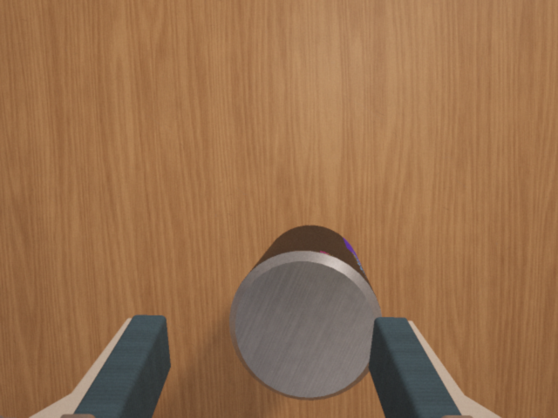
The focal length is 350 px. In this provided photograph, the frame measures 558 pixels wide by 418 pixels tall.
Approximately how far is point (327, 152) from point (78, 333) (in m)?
0.259

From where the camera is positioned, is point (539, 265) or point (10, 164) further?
point (10, 164)

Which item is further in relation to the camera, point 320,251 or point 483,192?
point 483,192

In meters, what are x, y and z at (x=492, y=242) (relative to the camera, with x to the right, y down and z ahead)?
(0.155, 0.024, 0.258)

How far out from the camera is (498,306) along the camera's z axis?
0.261m

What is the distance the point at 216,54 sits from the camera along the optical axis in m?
0.271

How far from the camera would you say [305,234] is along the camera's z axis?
219 mm

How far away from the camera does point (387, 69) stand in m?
0.257

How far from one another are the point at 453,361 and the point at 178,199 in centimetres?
24.6

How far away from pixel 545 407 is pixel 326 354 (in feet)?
0.704

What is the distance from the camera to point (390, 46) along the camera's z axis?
10.07 inches

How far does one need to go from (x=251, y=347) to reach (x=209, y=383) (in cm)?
15.1

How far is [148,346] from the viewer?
0.294ft

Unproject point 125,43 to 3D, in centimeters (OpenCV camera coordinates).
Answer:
(-12.1, -13.1, 27.9)

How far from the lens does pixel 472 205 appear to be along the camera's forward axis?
25.7cm

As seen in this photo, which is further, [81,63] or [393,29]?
[81,63]

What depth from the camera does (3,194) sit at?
0.990 feet
